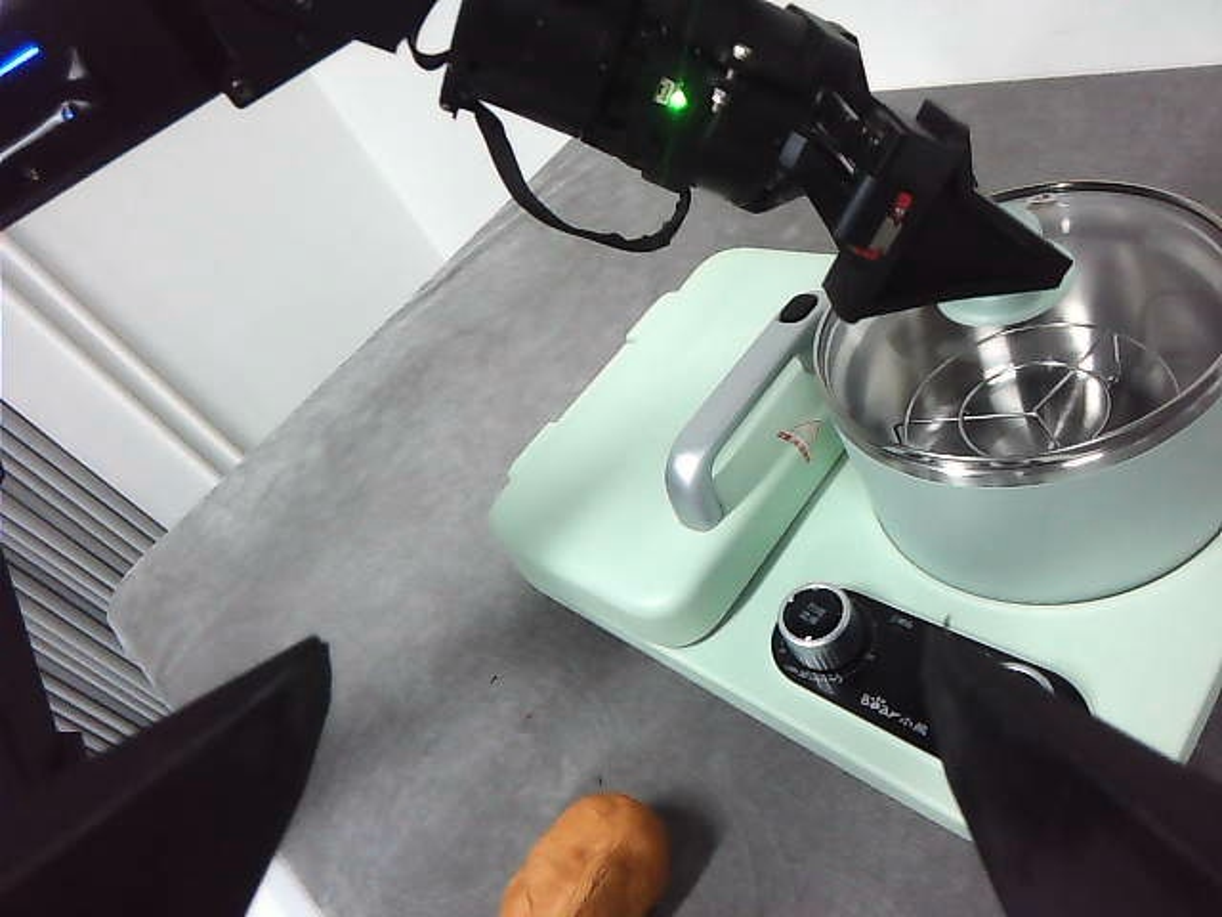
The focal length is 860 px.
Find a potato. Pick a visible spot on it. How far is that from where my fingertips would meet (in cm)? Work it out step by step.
Where the fingertips would meet: at (633, 662), depth ≈ 12.3 cm
Potato: at (589, 856), depth ≈ 37.5 cm
Ahead = object depth - fingertip depth = 37.5 - 12.3 = 25.2 cm
Right of the fingertips ≈ -1.7 cm
Down from the fingertips ≈ 14.5 cm
Distance = sqrt(ahead^2 + right^2 + down^2) = sqrt(25.2^2 + (-1.7)^2 + 14.5^2) = 29.1 cm
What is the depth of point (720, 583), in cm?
40.8
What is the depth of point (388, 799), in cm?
51.2
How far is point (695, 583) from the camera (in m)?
0.403
